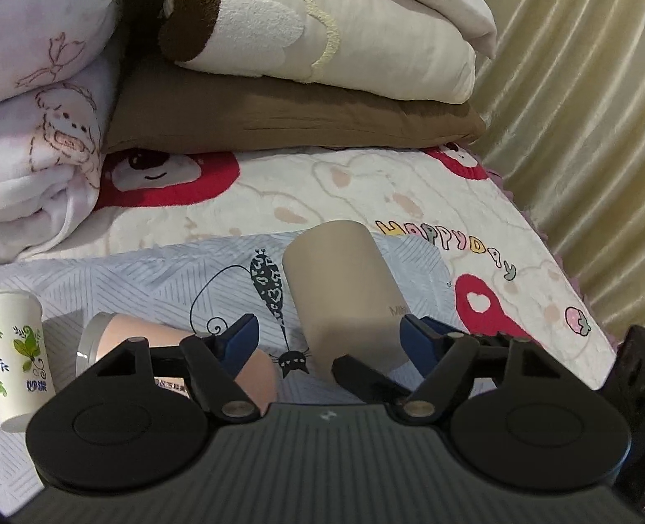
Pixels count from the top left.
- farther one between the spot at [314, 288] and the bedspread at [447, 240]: bedspread at [447, 240]
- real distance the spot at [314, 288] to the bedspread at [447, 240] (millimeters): 280
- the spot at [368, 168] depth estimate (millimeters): 447
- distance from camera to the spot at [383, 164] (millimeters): 461
